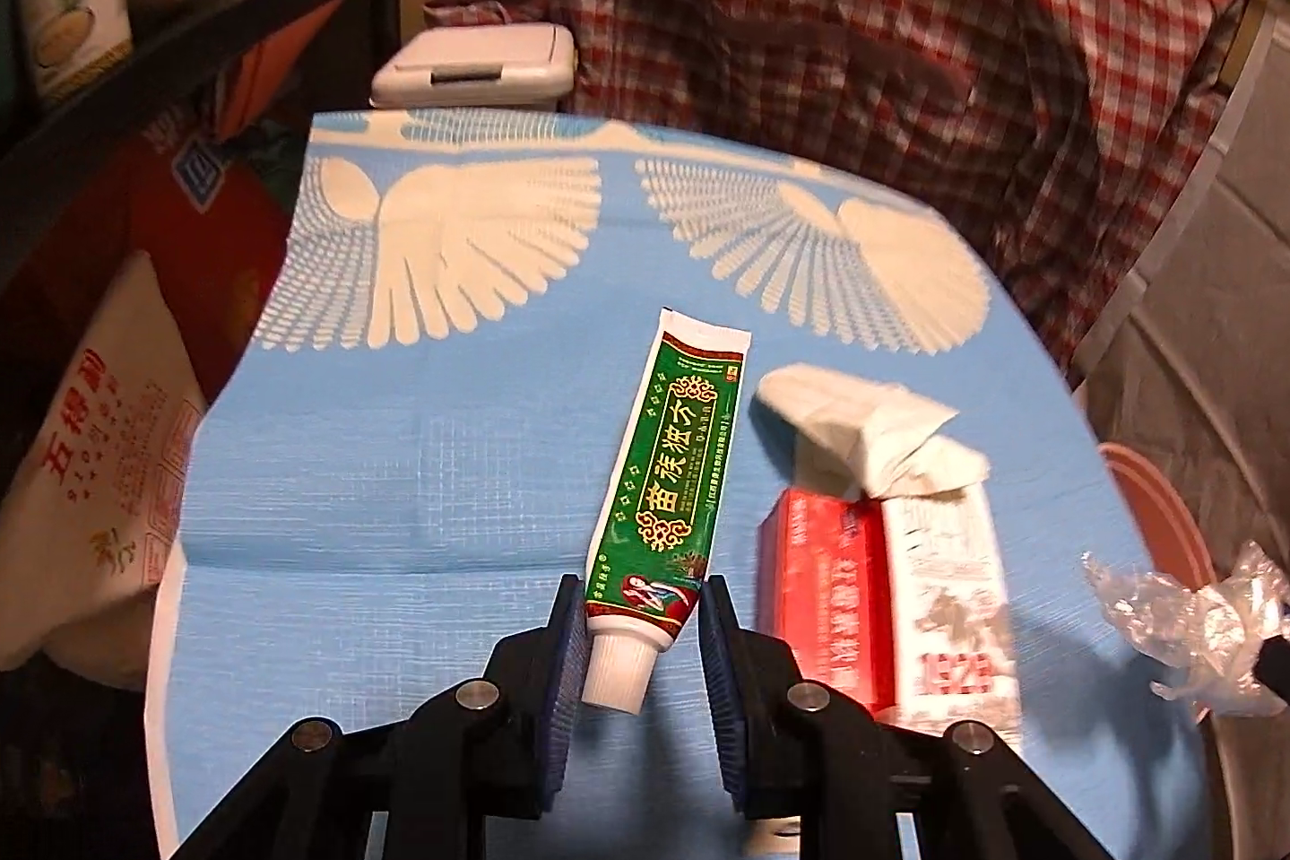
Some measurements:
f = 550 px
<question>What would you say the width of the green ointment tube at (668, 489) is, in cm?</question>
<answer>2.6 centimeters</answer>
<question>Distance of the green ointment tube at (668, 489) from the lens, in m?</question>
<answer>0.135 meters</answer>
